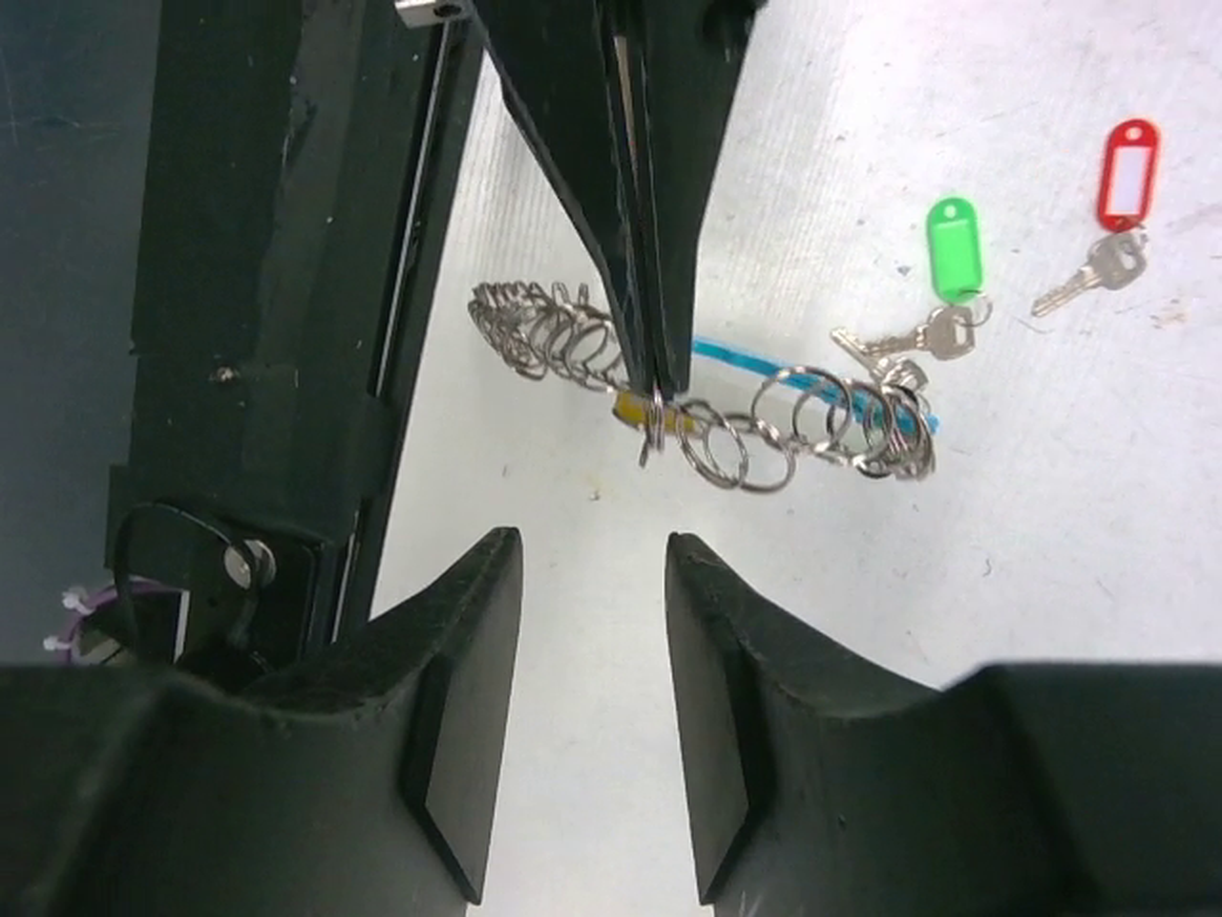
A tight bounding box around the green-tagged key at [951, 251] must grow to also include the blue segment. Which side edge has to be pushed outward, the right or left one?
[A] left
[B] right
[A]

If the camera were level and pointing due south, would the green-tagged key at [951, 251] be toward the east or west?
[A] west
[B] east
[A]

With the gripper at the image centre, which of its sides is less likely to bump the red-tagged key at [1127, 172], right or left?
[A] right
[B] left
[B]

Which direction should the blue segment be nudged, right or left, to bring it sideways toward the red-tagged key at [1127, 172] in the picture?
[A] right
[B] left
[A]

